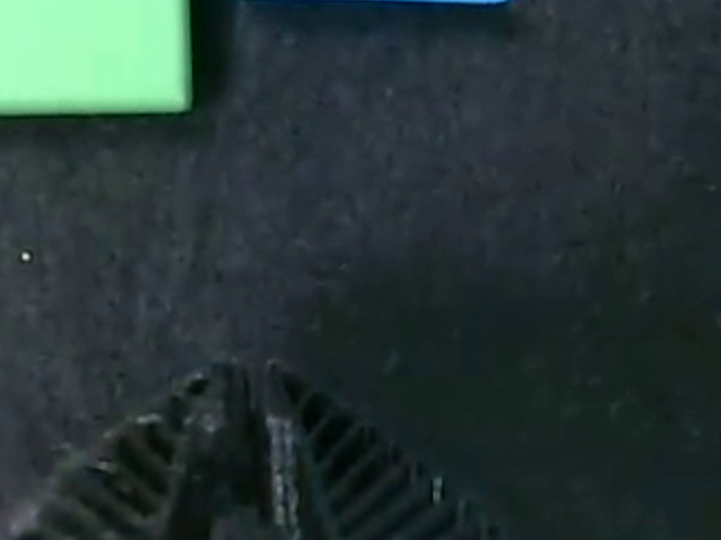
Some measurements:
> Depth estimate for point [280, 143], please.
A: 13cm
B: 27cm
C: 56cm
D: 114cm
A
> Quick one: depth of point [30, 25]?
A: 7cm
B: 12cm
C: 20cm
B
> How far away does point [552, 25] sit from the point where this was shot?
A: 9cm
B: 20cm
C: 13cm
C
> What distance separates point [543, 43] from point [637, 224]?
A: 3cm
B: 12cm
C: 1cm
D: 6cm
A
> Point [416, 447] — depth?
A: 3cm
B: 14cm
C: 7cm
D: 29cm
B
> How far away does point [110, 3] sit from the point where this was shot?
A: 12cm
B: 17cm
A
